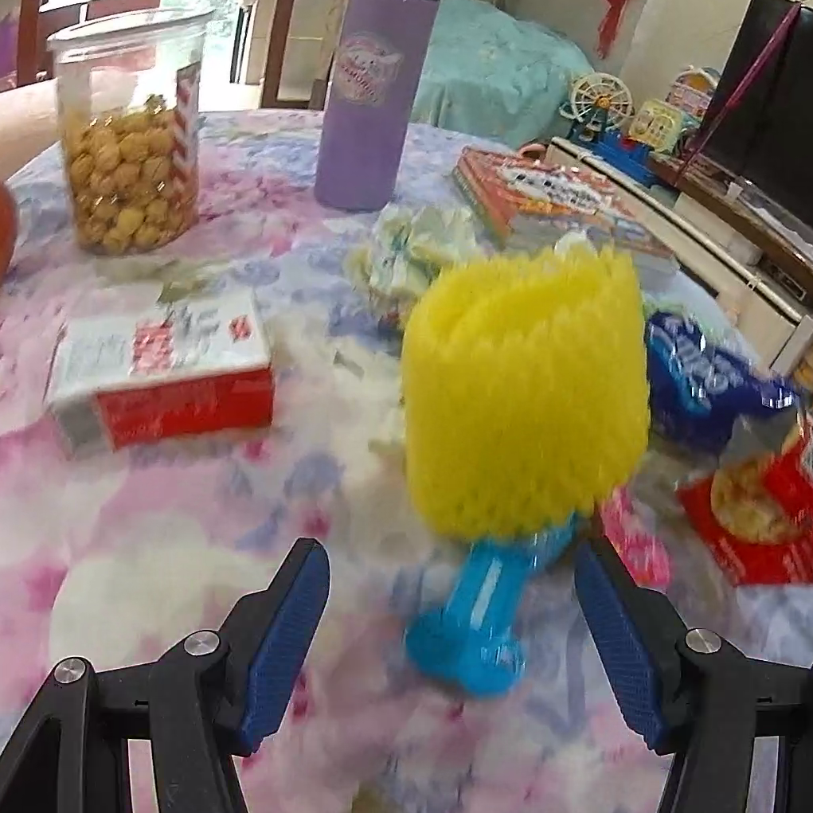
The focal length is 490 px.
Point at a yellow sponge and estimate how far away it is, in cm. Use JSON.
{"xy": [525, 365], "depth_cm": 10.9}
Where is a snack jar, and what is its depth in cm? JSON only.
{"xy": [127, 74], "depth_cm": 16.3}
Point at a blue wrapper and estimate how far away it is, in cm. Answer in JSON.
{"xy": [703, 387], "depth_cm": 19.9}
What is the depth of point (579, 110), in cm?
148.0
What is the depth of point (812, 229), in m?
1.027
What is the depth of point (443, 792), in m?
0.109
